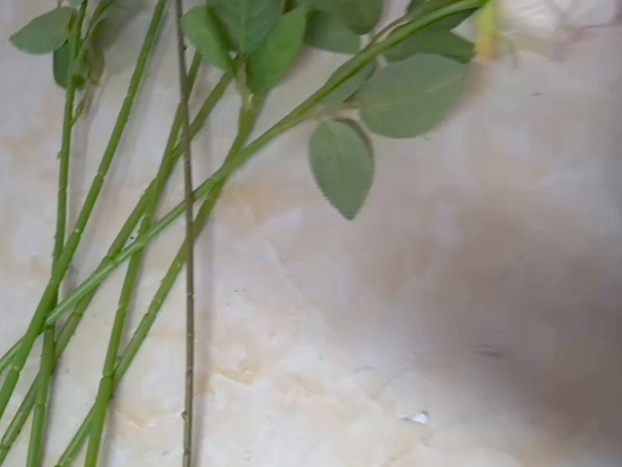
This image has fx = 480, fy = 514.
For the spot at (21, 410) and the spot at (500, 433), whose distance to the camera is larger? The spot at (21, 410).
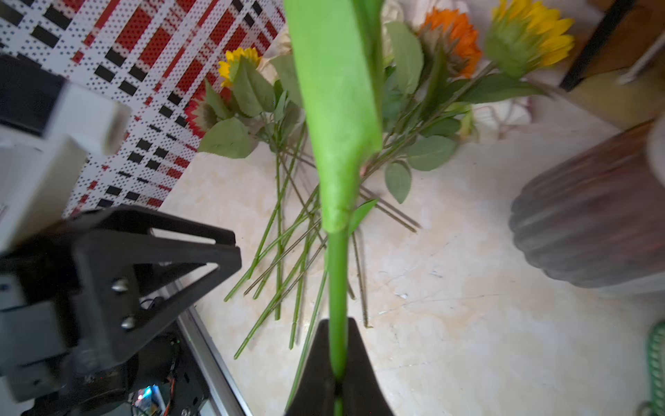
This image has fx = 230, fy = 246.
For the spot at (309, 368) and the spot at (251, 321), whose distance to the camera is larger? The spot at (251, 321).
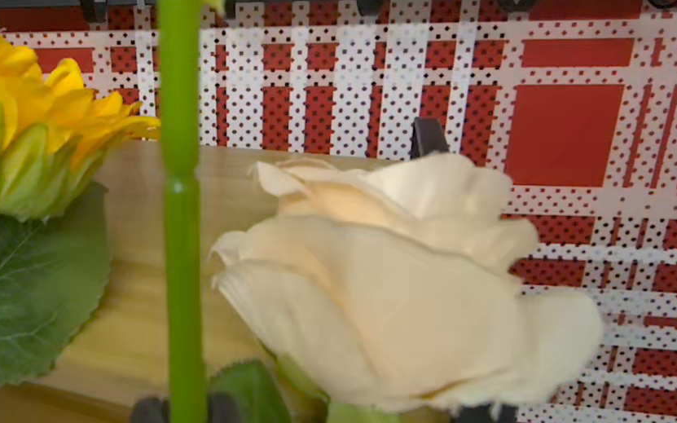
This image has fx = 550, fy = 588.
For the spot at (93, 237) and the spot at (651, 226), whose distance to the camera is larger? The spot at (651, 226).
